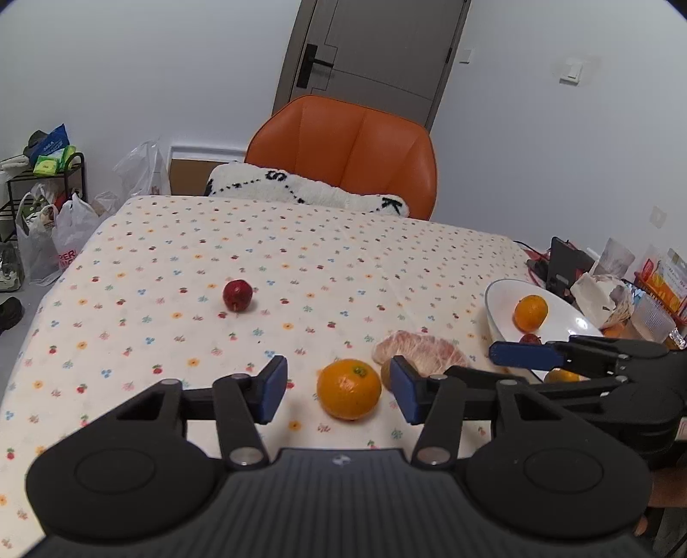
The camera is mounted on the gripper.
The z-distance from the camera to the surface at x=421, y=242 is 0.46m.
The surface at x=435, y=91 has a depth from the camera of 1.52m.
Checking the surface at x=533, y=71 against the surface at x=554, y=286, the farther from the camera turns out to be the surface at x=533, y=71.
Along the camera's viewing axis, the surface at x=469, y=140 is 1.36m out.
